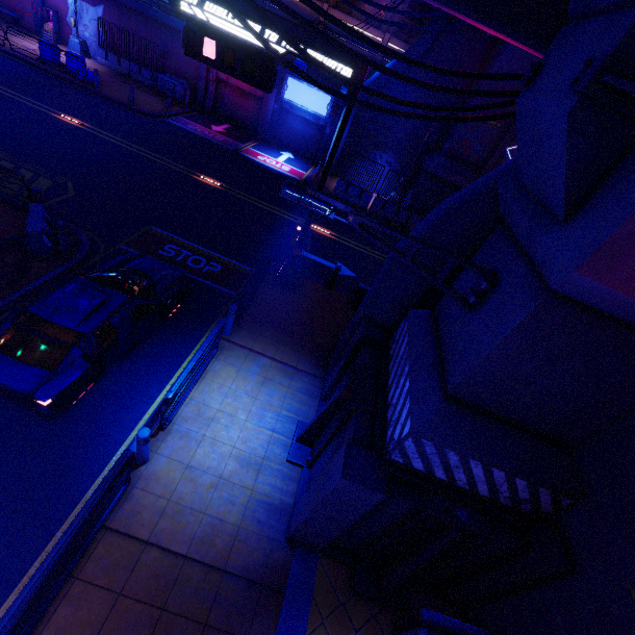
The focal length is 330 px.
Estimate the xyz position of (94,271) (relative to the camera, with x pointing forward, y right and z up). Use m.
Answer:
(7.95, -5.32, 1.11)

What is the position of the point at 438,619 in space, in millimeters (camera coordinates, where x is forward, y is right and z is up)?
(5354, 1933, -4804)

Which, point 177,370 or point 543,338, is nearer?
point 543,338

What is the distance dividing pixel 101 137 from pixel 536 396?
68.3 ft

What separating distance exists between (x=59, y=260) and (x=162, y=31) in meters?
23.4

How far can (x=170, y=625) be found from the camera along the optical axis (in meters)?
5.15

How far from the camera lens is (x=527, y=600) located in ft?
18.3

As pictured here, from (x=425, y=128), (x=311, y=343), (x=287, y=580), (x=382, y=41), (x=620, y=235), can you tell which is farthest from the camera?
(x=382, y=41)

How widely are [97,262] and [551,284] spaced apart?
11.6 meters

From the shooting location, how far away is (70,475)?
6.23 meters

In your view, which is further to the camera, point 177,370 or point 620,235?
point 177,370

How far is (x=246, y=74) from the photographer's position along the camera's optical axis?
9091 millimetres

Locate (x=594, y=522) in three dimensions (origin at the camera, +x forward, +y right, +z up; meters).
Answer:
(5.06, 4.19, -3.09)

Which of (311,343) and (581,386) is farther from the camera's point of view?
(311,343)

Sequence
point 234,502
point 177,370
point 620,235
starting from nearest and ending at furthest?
point 620,235
point 234,502
point 177,370

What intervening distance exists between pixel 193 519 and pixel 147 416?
248 cm

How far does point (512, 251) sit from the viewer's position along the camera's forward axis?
14.8 ft

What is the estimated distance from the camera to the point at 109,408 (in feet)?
24.0

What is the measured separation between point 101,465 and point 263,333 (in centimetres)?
516

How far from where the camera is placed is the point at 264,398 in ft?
28.4

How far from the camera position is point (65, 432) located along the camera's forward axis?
264 inches

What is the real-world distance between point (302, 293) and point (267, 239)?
3.85m

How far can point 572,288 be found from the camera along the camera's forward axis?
3.27 m
